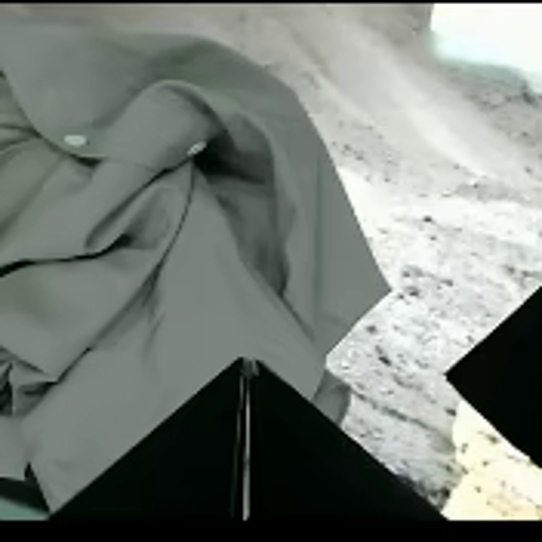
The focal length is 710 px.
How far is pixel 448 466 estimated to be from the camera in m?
0.388

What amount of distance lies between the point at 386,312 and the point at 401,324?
0.036 ft

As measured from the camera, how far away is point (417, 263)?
0.401m

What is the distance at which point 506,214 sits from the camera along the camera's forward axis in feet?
1.289

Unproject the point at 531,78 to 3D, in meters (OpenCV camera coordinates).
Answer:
(0.140, -0.104, 0.393)

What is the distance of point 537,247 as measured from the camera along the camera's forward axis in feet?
1.268

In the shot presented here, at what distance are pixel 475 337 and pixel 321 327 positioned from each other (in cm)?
8.4

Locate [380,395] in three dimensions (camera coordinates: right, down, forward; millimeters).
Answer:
(62, 71, 400)

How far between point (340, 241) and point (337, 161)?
51 millimetres

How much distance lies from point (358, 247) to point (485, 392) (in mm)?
105

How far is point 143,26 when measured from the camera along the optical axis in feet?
1.486

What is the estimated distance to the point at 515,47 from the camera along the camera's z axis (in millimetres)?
395

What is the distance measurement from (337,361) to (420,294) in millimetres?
61

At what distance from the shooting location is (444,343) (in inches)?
15.50

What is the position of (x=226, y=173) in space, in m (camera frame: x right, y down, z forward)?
(-0.025, -0.054, 0.397)

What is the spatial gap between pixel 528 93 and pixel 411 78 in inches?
2.50

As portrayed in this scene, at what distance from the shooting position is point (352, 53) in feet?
1.378

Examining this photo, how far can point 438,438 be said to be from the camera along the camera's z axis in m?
0.391
